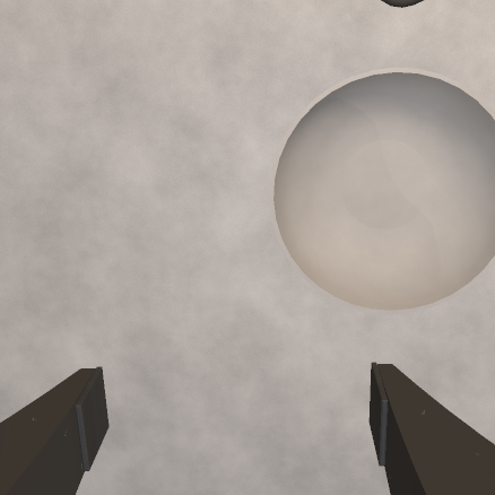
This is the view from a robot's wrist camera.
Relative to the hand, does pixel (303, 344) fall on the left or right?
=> right
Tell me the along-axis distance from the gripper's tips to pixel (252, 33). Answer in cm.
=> 35.2 cm
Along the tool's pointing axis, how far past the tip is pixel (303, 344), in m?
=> 0.335 m
